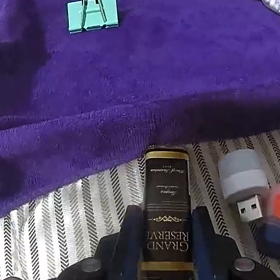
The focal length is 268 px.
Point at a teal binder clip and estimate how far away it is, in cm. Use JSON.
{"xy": [93, 11], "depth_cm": 19.5}
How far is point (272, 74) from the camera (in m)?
0.184
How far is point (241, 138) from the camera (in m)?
0.155
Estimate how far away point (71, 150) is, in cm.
11.9
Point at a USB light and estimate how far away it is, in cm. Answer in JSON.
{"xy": [242, 179], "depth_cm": 11.9}
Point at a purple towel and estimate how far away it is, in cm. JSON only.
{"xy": [170, 79], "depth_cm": 17.3}
